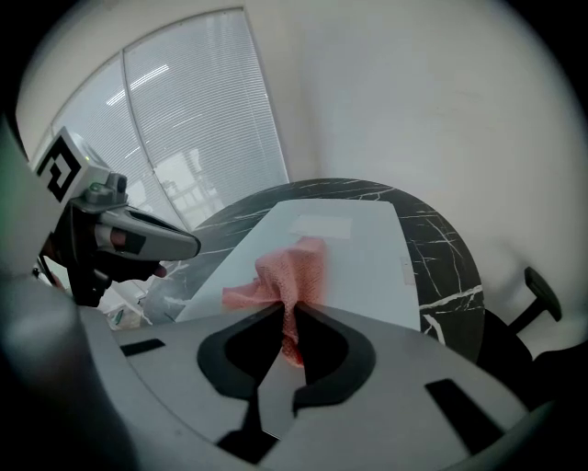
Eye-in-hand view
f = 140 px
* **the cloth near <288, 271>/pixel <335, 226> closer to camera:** the cloth near <288, 271>
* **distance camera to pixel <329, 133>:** 900mm
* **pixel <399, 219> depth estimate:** 267mm
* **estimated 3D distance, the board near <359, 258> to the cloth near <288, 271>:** 84mm
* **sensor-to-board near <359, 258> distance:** 149mm
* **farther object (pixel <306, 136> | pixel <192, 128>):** pixel <306, 136>
